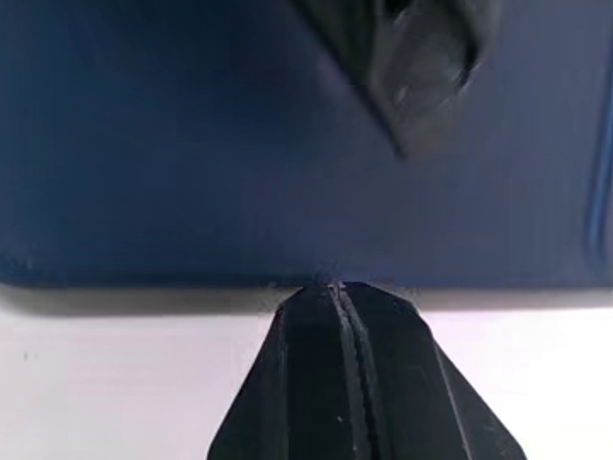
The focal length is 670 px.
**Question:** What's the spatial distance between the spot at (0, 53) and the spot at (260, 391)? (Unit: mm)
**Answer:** Somewhere around 66 millimeters.

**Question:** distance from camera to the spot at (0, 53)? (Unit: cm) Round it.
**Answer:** 10 centimeters or so.

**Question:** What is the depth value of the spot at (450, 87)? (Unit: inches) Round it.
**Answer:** Depth: 4 inches.

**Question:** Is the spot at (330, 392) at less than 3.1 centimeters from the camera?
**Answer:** No

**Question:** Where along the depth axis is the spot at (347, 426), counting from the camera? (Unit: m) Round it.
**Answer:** 0.06 meters from the camera.

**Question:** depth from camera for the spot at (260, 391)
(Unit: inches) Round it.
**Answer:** The depth is 3 inches.

